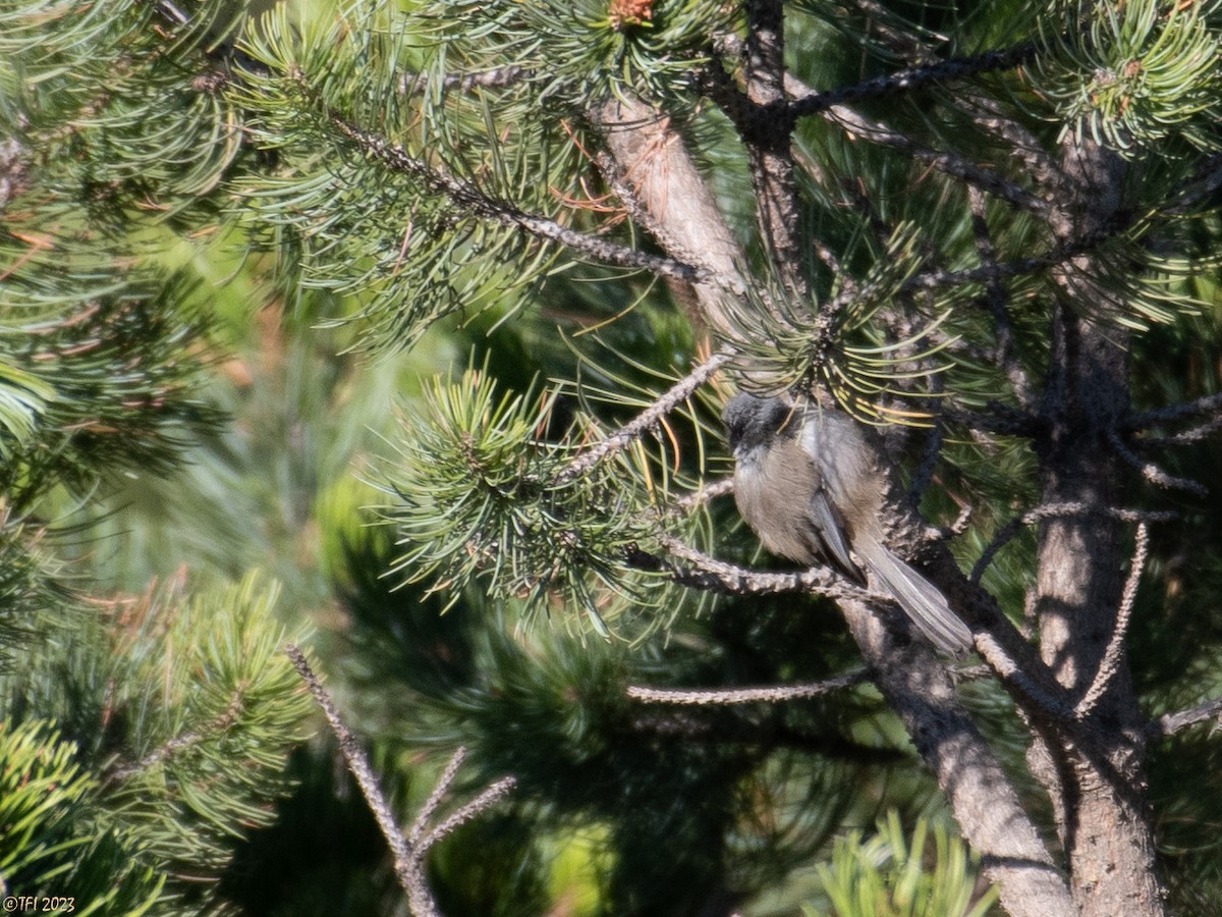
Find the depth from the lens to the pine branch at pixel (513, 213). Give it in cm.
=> Looking through the camera, the pine branch at pixel (513, 213) is about 58.4 centimetres away.
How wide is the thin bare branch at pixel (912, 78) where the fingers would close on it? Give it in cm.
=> The thin bare branch at pixel (912, 78) measures 0.7 centimetres across.
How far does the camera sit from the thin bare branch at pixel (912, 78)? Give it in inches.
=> The depth of the thin bare branch at pixel (912, 78) is 22.6 inches.
